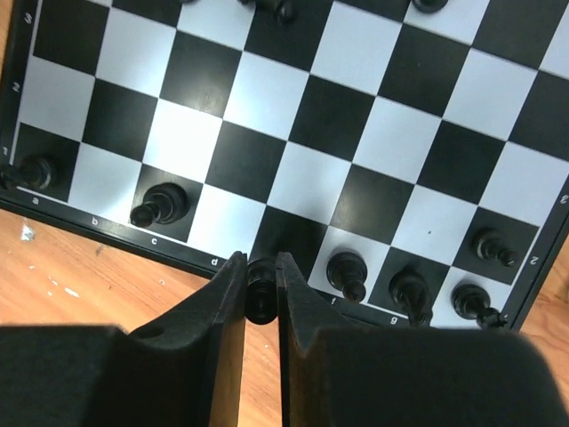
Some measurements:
distance from camera to the surface at <487, 319> in millimeters? Answer: 166 mm.
distance from camera to the surface at <62, 290> in millimeters? Answer: 217 mm.
distance from camera to the surface at <51, 224> in millimeters? Answer: 193 mm.
distance from camera to the surface at <386, 230> in millimeters? Answer: 185 mm.
distance from camera to the surface at <114, 45> in millimeters? Answer: 173 mm.
distance from camera to the surface at <210, 193> in millimeters? Answer: 185 mm.
